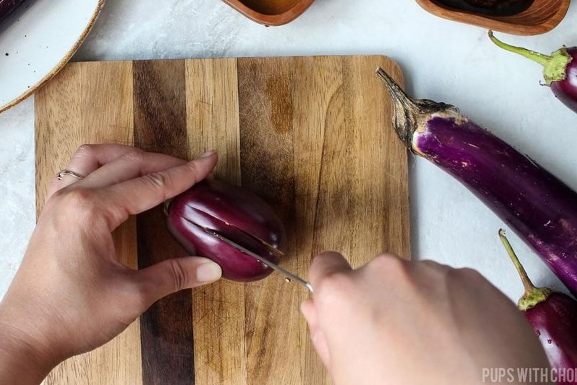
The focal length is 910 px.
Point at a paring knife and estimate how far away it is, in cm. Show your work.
Pixel: (262, 259)
Endpoints: (205, 229), (312, 288)
Apparent size = sqrt((312 - 205)^2 + (288 - 229)^2) = 122 px
Physical size ≈ 7.5 cm
Depth = focal length * physical size / apparent size = 910 * 7.5 / 122 = 55.9 cm
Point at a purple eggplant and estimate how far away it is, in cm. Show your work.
Pixel: (229, 224)
Endpoints: (171, 200), (280, 256)
Apparent size = sqrt((280 - 171)^2 + (256 - 200)^2) = 123 px
Physical size ≈ 7.7 cm
Depth = focal length * physical size / apparent size = 910 * 7.7 / 123 = 57.0 cm
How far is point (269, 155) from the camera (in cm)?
61.9
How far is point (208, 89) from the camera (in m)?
0.616
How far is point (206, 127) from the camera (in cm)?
61.8
